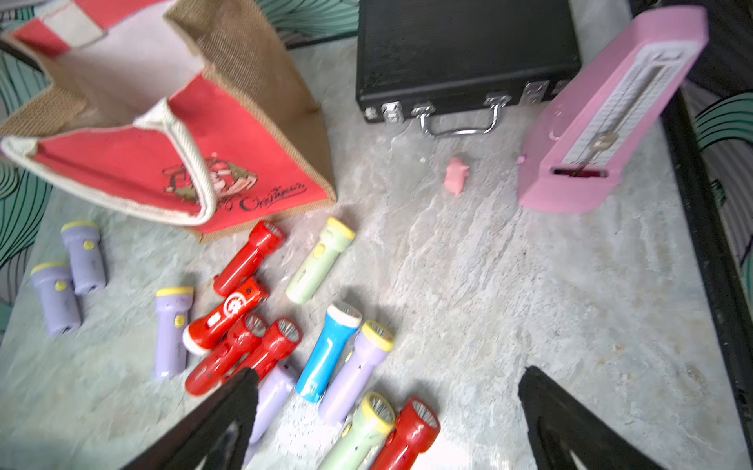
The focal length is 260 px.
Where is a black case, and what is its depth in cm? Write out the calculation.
Position in the image: (443, 53)
Opposite edges: (357, 61), (580, 61)
Apparent span = 580 - 357 = 223 px
True span ~ 29.9 cm
Distance from the camera = focal length * true span / apparent span = 260 * 29.9 / 223 = 34.9 cm
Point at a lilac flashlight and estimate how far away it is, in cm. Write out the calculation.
Position in the image: (372, 345)
Opposite edges: (342, 367), (367, 382)
Apparent span = sqrt((367 - 342)**2 + (382 - 367)**2) = 29 px
True span ~ 3.6 cm
Distance from the camera = focal length * true span / apparent span = 260 * 3.6 / 29 = 32.3 cm
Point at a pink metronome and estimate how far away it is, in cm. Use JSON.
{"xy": [589, 129], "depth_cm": 24.9}
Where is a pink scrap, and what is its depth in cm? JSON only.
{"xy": [459, 172], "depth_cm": 36.6}
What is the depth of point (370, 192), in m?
0.413
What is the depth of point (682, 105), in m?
0.357
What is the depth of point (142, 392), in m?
0.404
